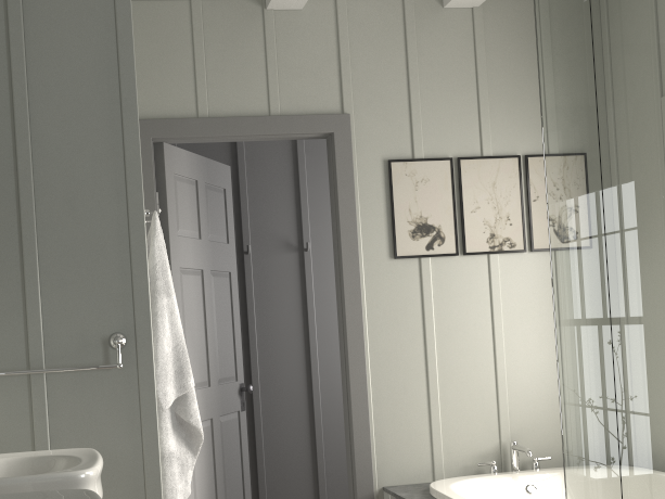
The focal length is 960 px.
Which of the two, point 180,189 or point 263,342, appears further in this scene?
point 263,342

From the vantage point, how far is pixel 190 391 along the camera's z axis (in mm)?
3380

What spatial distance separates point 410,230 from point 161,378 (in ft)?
5.55

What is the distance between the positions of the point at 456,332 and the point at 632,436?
2100 millimetres

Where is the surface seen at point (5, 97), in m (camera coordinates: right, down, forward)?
(-1.09, -0.51, 3.17)

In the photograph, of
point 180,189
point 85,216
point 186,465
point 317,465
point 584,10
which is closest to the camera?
point 584,10

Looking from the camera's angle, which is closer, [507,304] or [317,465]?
[507,304]

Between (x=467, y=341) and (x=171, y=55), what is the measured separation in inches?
74.5

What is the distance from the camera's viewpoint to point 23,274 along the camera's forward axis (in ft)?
10.3

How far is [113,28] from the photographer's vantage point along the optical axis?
3.27 meters

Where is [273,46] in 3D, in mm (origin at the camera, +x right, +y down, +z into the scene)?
(-271, -927, 4467)

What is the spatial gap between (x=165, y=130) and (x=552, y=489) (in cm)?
238

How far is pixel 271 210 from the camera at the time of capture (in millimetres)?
5738

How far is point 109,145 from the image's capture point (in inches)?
127

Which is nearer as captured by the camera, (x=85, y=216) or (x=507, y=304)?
(x=85, y=216)

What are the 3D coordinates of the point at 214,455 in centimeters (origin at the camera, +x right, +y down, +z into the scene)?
(-57, 100, 458)

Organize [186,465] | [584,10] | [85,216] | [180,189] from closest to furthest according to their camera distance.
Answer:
1. [584,10]
2. [85,216]
3. [186,465]
4. [180,189]

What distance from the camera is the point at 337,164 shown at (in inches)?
176

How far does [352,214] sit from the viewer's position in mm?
4469

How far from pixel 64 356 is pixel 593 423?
66.1 inches

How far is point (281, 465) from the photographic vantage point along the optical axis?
5.61 meters

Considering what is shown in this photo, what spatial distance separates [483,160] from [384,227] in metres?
0.58

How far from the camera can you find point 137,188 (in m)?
3.24
